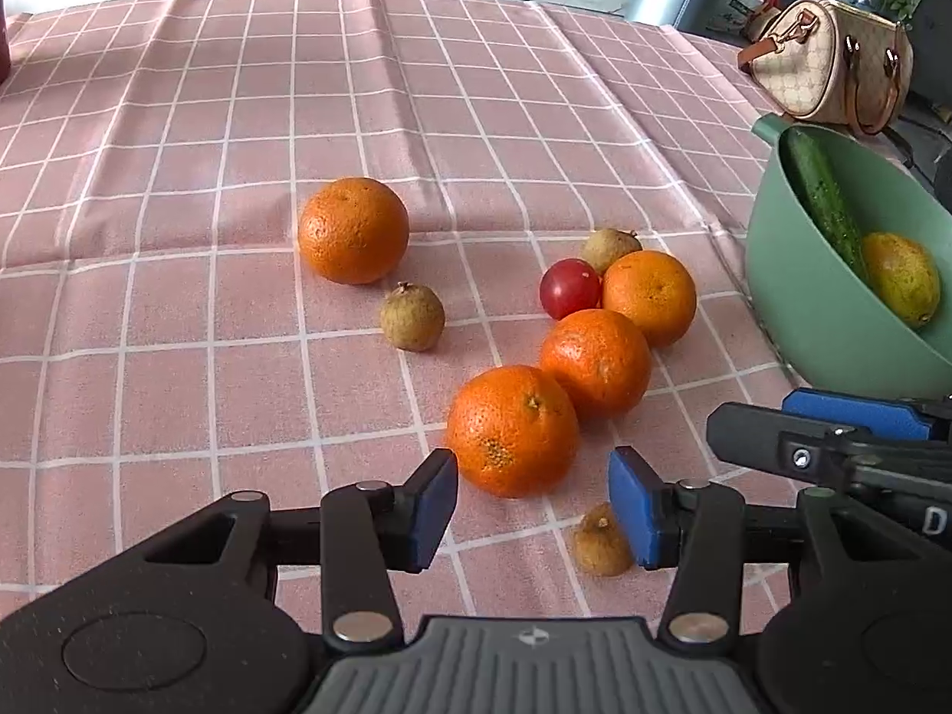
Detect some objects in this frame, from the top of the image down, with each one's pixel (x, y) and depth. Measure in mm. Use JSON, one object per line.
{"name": "green cucumber", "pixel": [816, 186], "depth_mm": 271}
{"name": "orange fruit", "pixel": [352, 230], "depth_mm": 211}
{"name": "small brown fruit", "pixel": [604, 247], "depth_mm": 265}
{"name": "yellow green fruit", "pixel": [901, 272], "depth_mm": 291}
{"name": "red cherry tomato", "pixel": [569, 286], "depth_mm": 241}
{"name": "orange fruit", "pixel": [654, 289], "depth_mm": 238}
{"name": "small brown fruit", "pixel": [412, 317], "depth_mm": 208}
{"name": "orange fruit", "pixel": [602, 360], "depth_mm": 201}
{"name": "orange fruit", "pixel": [513, 431], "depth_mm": 177}
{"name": "small brown fruit", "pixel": [601, 548], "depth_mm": 175}

